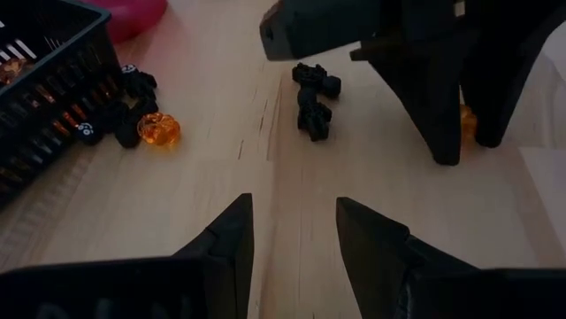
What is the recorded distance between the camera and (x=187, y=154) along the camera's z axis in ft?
0.558

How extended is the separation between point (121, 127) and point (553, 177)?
24.3 centimetres

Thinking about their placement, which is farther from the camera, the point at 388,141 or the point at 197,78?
the point at 197,78

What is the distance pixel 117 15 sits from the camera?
0.219 m

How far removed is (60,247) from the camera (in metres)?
0.144

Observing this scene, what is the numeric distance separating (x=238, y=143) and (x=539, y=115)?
0.593 ft

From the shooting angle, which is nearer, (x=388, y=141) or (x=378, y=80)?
(x=388, y=141)

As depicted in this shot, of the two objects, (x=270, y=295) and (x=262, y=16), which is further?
(x=262, y=16)

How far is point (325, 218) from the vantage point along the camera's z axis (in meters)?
0.144

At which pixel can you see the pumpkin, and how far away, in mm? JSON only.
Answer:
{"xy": [467, 124], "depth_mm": 160}

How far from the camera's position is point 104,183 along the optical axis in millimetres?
163

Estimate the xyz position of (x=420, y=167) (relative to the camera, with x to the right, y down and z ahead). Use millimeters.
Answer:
(74, 3, 156)

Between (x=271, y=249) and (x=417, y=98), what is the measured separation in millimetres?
101

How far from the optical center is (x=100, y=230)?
0.485 ft

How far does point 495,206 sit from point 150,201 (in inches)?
7.04

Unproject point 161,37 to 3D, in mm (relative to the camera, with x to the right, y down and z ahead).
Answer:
(-102, -102, 234)

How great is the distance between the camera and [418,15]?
0.361 ft

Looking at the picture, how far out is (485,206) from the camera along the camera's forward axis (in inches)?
5.60
